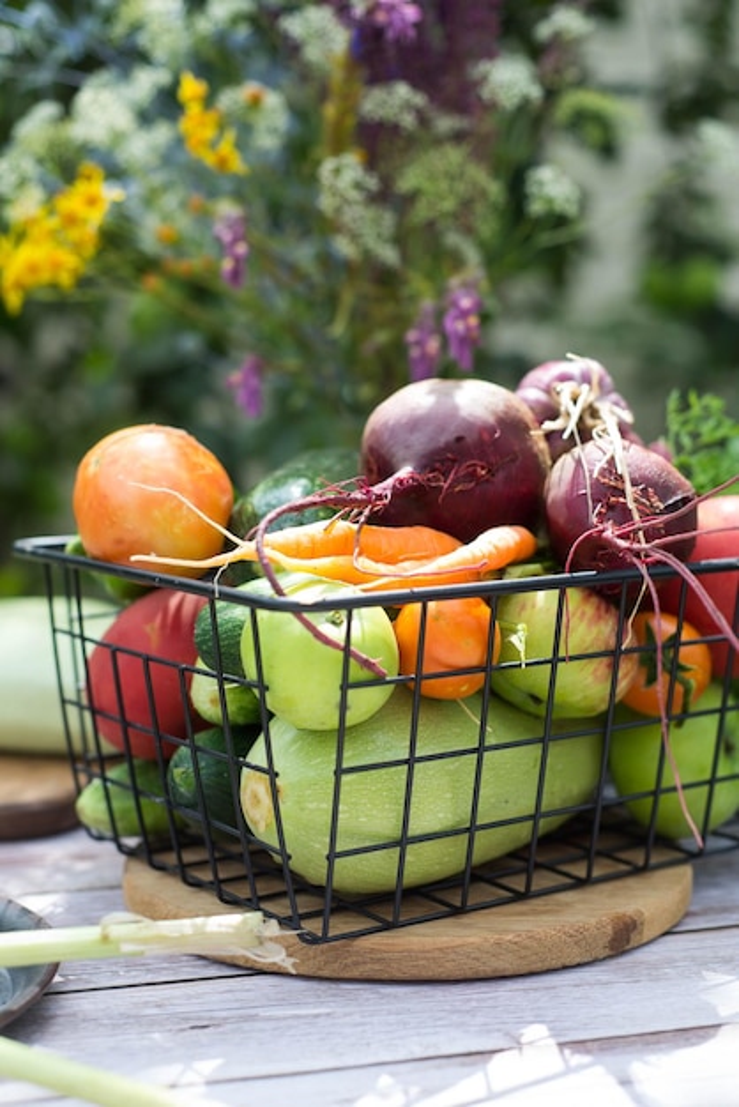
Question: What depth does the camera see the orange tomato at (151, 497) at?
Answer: 880 millimetres

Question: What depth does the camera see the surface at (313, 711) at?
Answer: 796 millimetres

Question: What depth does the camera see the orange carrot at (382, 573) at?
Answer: 818 millimetres

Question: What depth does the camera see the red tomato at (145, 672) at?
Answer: 883 millimetres

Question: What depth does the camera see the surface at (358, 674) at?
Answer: 795 millimetres

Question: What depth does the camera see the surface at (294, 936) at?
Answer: 821 millimetres

